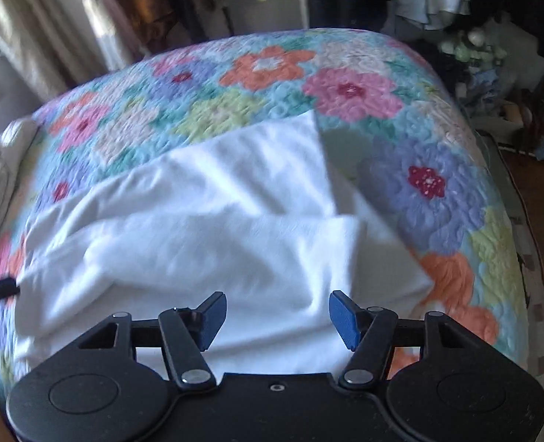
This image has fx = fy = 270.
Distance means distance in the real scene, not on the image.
| point <58, 215> / point <281, 107> distance | 37.6 centimetres |
| point <124, 332> / point <231, 207> distance | 21.7 centimetres |
| point <254, 163> / point <292, 355> distance | 19.4 centimetres |
| camera-to-point <58, 215> distance | 33.2 centimetres |
| point <241, 300> depth | 23.3 centimetres |
